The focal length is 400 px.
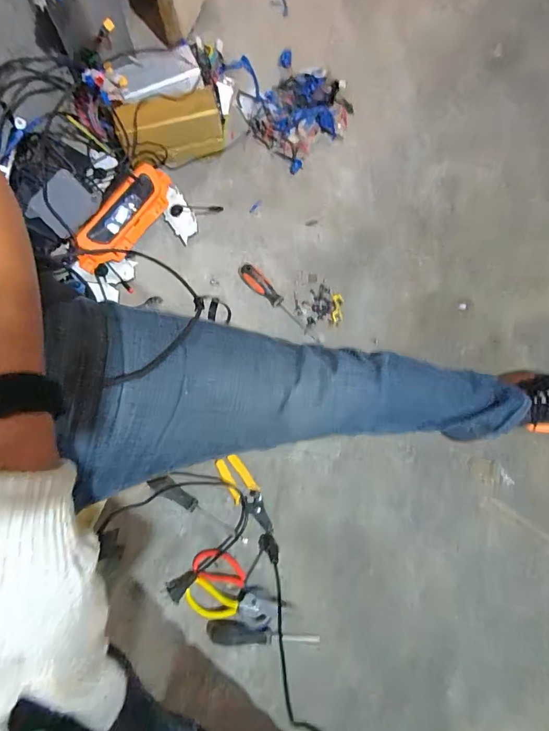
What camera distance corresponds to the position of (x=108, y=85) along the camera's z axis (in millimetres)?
801

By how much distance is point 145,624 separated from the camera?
724 millimetres

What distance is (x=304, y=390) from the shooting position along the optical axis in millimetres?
428

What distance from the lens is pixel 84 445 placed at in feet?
1.129

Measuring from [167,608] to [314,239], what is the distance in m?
0.777

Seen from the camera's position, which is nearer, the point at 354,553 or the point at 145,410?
the point at 145,410

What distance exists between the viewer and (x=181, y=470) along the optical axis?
31.08 inches

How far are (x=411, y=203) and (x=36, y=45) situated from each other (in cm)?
82.5

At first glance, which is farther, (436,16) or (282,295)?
(436,16)

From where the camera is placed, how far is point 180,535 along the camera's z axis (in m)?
0.756

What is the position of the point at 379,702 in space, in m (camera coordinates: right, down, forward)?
(0.181, 0.579, 0.690)

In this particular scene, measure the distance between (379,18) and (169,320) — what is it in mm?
1104

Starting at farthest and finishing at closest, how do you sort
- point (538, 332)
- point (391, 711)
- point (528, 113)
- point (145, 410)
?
point (528, 113) > point (538, 332) > point (391, 711) > point (145, 410)

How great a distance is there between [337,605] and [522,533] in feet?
1.188

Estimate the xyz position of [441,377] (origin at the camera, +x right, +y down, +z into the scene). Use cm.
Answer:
(24.4, 1.7, 58.3)

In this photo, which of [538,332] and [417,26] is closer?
[538,332]

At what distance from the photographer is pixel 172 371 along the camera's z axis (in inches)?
14.67

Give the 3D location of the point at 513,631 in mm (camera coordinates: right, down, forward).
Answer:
(403, 448, 669)

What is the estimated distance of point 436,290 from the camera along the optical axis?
2.690ft

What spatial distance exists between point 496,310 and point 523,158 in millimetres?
412

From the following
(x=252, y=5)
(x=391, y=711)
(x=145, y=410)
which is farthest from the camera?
(x=252, y=5)

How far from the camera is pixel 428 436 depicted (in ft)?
2.596

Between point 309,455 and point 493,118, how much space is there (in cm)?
91.3
